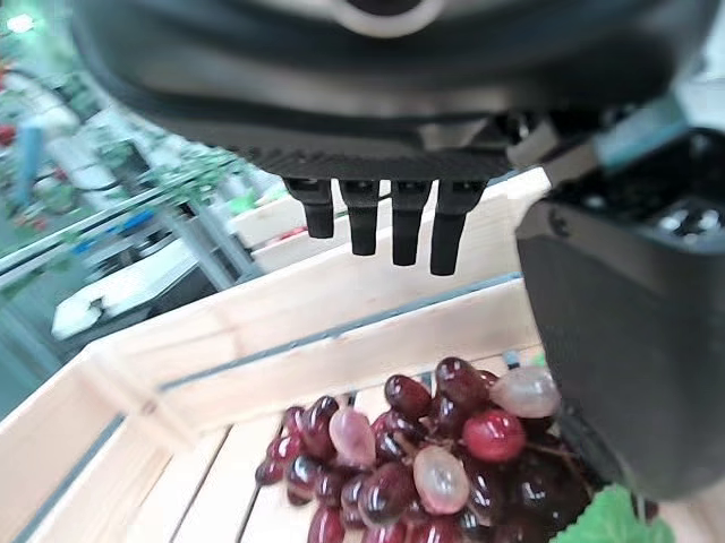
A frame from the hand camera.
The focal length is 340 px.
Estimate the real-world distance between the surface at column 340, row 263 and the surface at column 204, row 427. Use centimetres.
22.4
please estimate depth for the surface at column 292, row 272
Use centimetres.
25.2
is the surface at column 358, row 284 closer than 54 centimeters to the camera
Yes
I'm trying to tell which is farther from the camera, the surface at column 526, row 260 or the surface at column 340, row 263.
surface at column 340, row 263
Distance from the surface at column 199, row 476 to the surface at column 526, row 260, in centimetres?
32.1
